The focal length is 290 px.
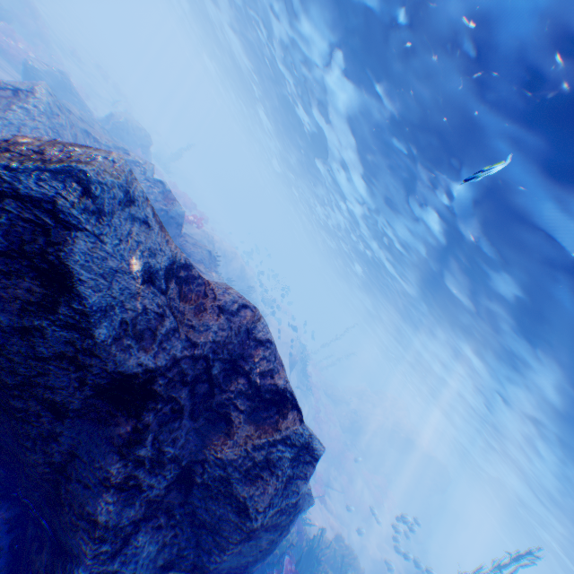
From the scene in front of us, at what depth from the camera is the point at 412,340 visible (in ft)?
92.3

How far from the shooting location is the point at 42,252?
2441 mm

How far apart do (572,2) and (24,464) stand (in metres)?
10.1

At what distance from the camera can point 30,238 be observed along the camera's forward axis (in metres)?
2.41

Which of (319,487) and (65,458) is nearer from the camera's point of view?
(65,458)

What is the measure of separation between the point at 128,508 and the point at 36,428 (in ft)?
4.01

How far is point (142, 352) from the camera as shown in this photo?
2924 mm

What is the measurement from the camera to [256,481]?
11.6 ft

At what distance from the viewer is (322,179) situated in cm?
2438

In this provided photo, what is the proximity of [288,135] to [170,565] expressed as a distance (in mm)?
28604

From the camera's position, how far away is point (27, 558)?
3.30 m

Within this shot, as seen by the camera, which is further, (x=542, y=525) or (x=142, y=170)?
(x=542, y=525)

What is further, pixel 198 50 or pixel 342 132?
pixel 198 50

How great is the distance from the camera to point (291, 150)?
1108 inches

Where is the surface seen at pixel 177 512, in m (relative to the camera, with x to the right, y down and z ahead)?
(-1.29, 2.64, 3.37)

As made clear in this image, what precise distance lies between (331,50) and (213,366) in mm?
14004

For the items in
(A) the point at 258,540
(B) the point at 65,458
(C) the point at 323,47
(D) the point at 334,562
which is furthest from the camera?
(D) the point at 334,562

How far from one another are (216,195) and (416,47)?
75.6 metres

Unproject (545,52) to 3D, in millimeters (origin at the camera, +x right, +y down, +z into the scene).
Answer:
(4941, -4479, 5480)

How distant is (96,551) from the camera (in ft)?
9.07

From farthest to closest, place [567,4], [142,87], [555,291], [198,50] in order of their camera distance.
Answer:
[142,87]
[198,50]
[555,291]
[567,4]

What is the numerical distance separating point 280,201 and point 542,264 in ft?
202

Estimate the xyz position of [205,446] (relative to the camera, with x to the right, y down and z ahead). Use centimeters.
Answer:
(-100, 196, 354)
